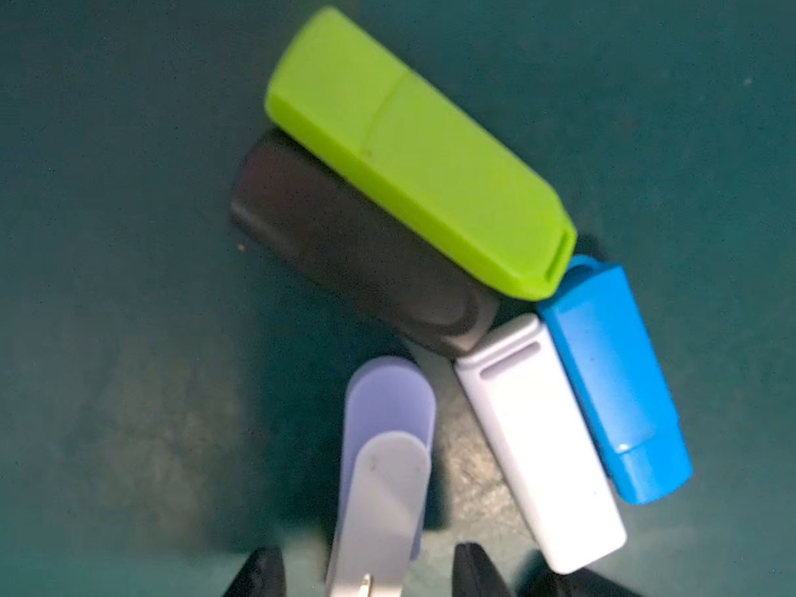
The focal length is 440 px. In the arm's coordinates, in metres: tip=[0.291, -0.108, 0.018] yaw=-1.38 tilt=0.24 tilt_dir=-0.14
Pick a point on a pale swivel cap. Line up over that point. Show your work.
Pale swivel cap: at (379, 489)
Spot straight below the gripper: (373, 536)
Gap right in the picture ≈ 0.001 m
Gap up in the picture ≈ 0.014 m
Picture right, in the arm's axes = (cos(yaw), sin(yaw)) = (cos(-1.38), sin(-1.38)) = (0.190, -0.982)
Picture up, in the arm's axes = (-sin(yaw), cos(yaw)) = (0.982, 0.190)
Move = gap right * picture right + gap up * picture up = 0.001 * (0.190, -0.982) + 0.014 * (0.982, 0.190) = (0.014, 0.002) m
Goal = tip + move = (0.291, -0.108) + (0.014, 0.002) = (0.305, -0.106) m
Length of the move = sqrt(0.014^2 + 0.002^2) = 0.014 m
Lined up before the move (within 0.02 m)? 0.014 < 0.02, so yes
